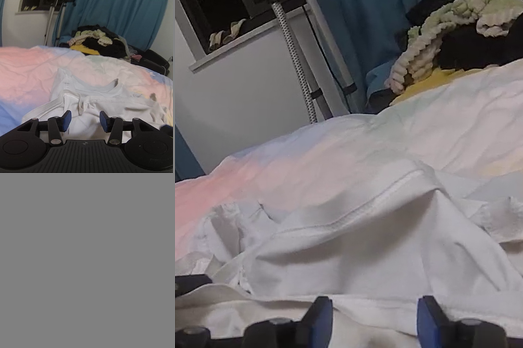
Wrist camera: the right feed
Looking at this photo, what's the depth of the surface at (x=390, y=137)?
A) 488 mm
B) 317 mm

A) 488 mm

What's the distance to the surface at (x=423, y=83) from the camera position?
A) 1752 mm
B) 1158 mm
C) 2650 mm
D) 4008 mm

B) 1158 mm

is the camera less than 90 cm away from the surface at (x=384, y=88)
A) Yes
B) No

B) No

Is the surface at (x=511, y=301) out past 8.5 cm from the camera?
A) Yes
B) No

A) Yes

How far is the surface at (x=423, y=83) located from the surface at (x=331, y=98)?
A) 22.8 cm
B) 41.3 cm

B) 41.3 cm

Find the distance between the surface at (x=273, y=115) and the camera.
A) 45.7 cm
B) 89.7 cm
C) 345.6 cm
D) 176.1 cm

D) 176.1 cm

